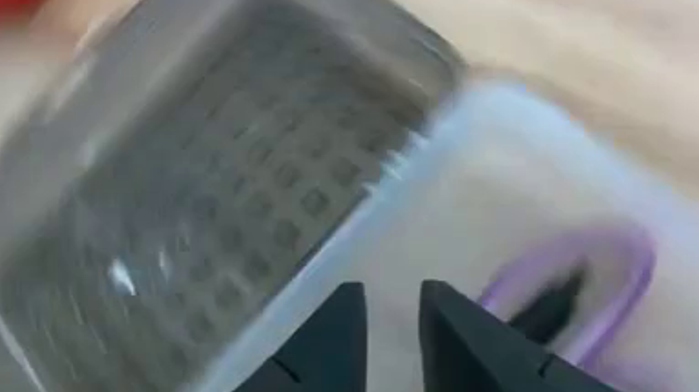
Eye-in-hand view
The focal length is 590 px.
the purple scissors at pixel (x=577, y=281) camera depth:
21 cm
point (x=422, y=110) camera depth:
24 cm
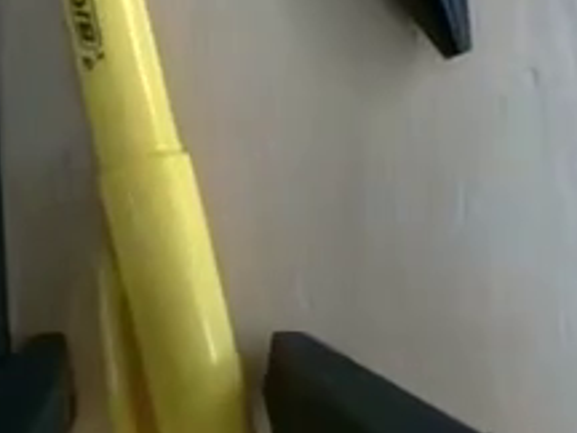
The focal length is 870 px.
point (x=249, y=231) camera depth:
10 cm
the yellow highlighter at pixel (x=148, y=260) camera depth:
9 cm
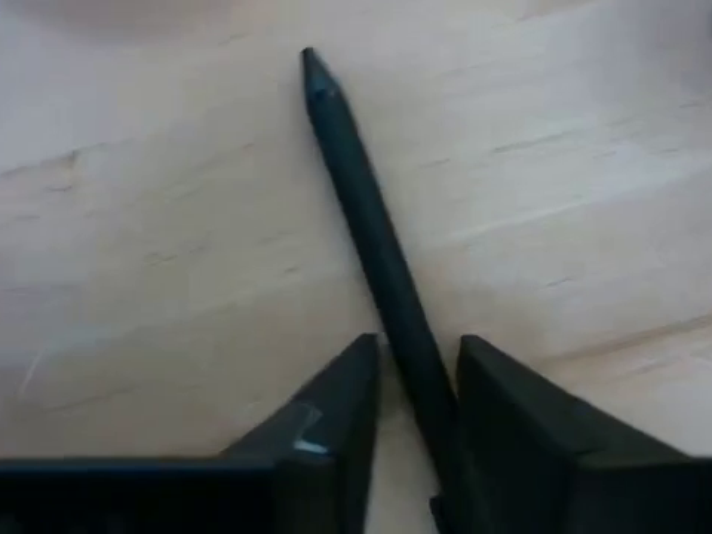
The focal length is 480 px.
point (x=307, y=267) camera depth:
10 cm
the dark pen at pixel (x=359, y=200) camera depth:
10 cm
